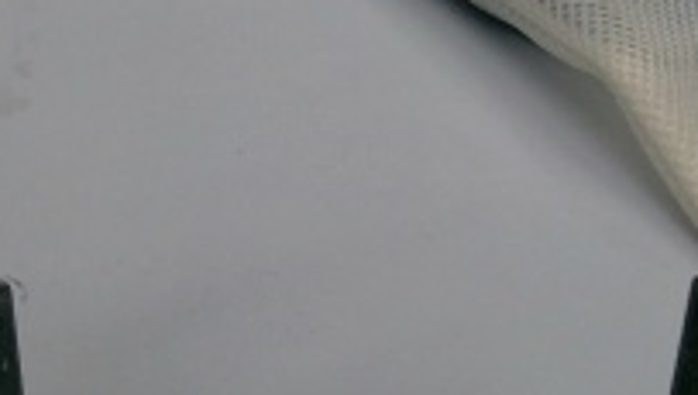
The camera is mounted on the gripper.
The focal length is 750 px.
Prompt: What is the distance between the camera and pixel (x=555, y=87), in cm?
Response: 28.8 centimeters.

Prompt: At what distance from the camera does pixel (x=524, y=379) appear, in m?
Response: That's 0.191 meters.

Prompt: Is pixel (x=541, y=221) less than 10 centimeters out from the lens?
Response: no

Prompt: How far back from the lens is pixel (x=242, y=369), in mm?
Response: Approximately 184 millimeters.

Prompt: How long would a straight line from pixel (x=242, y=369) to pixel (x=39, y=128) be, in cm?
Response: My estimate is 11.8 centimeters.

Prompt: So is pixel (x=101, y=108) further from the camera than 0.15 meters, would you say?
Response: yes

